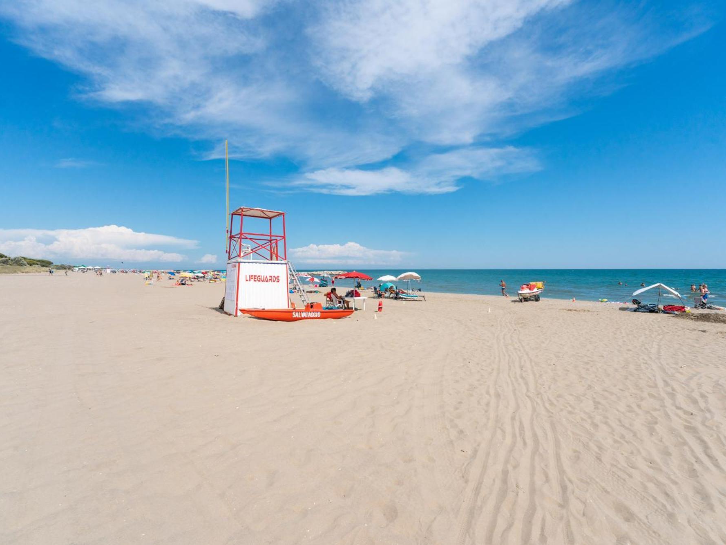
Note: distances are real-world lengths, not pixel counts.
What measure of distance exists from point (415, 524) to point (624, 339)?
43.7 feet

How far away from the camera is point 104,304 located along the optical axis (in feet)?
64.3

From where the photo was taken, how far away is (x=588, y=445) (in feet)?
16.2

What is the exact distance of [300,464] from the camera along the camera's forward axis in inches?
169

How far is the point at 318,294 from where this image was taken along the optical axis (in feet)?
115

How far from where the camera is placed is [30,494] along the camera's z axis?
369 centimetres

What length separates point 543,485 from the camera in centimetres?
402

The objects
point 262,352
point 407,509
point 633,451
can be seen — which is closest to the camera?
point 407,509

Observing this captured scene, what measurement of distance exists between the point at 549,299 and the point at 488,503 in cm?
3281

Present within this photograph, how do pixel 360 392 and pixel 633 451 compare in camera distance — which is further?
pixel 360 392

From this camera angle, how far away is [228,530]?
326 centimetres

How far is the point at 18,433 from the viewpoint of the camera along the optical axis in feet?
16.1

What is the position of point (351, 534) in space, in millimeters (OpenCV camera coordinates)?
(-101, 2572, 3233)

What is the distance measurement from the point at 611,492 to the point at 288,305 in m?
15.4

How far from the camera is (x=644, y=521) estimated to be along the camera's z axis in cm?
345

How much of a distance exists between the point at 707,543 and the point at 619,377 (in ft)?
18.7

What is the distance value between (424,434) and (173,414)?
4.11 m

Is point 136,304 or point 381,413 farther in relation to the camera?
point 136,304

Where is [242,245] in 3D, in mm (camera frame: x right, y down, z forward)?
(-6032, -1296, 16912)

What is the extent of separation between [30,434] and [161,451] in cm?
207

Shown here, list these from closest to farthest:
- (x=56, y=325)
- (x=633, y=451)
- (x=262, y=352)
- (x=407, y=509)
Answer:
(x=407, y=509)
(x=633, y=451)
(x=262, y=352)
(x=56, y=325)

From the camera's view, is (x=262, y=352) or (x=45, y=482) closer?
(x=45, y=482)

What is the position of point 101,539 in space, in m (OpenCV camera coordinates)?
(-2.40, 2.46, 3.13)
